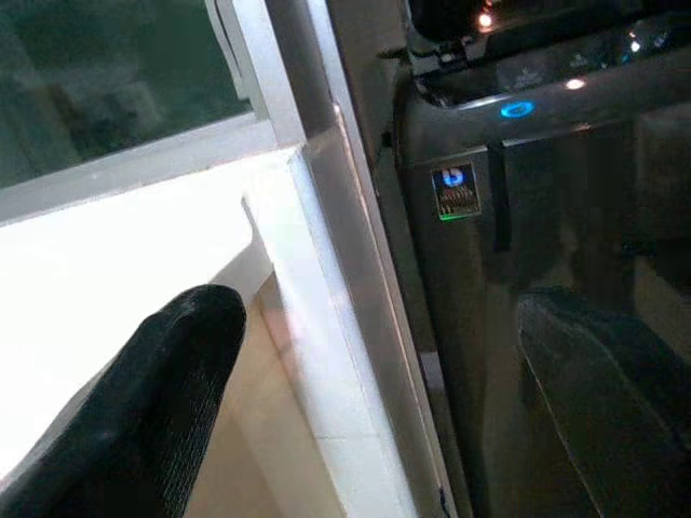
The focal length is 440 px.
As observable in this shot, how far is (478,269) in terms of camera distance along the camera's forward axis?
1.616ft

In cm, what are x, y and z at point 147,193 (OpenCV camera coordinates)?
(-16.9, -5.7, 36.6)

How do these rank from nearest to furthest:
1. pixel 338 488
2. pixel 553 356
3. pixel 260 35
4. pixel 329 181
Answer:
1. pixel 553 356
2. pixel 260 35
3. pixel 329 181
4. pixel 338 488

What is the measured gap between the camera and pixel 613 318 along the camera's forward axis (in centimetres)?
7.5

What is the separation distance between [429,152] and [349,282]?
0.605ft

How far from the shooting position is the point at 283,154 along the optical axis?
0.322m

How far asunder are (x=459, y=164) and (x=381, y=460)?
1.009 feet

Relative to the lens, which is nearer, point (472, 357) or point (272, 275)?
point (272, 275)

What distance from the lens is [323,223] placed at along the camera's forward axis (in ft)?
1.095

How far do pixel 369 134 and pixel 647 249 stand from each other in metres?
0.311

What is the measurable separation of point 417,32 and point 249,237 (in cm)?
57.6

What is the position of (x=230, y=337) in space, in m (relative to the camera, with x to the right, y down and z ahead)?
(-0.025, 0.016, 0.094)

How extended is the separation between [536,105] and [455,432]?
44.6 centimetres

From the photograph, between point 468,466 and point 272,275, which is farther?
point 468,466

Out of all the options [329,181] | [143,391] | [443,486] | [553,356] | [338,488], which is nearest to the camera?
[143,391]

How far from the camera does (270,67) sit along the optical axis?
1.006 ft

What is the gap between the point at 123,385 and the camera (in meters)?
0.062

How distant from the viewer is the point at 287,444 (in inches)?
15.11

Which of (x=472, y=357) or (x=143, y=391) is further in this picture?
(x=472, y=357)

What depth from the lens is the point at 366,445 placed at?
0.418 meters

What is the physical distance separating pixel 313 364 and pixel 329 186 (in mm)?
153

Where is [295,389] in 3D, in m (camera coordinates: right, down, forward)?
(-0.048, 0.116, 0.398)

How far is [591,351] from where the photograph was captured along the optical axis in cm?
7.2
